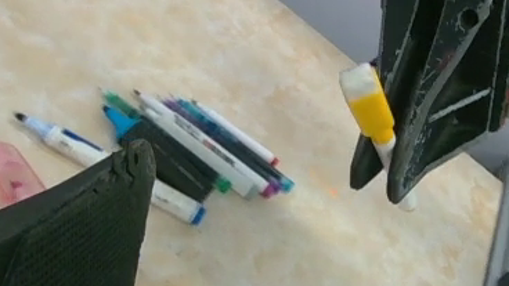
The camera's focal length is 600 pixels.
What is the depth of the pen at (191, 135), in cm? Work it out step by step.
Real span ≈ 12.5 cm
Edge pixels: (136, 89), (259, 193)
Apparent span = √((259 - 136)² + (193 - 89)²) = 161 px
Depth = focal length × real span / apparent span = 600 × 12.5 / 161 = 46.6 cm
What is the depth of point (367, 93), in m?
0.20
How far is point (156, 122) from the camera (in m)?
0.45
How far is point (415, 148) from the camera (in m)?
0.24
